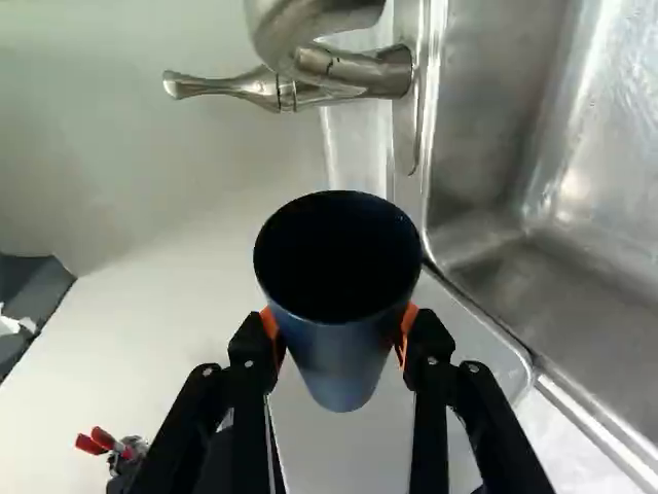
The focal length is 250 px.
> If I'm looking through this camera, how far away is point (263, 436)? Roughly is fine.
About 9 centimeters.
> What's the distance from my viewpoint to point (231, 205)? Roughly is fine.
About 41 centimeters.
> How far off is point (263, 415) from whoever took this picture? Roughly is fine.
About 10 centimeters.
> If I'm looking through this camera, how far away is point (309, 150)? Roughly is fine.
About 42 centimeters.
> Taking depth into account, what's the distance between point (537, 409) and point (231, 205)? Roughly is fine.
About 51 centimeters.
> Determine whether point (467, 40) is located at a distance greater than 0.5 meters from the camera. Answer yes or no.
No.
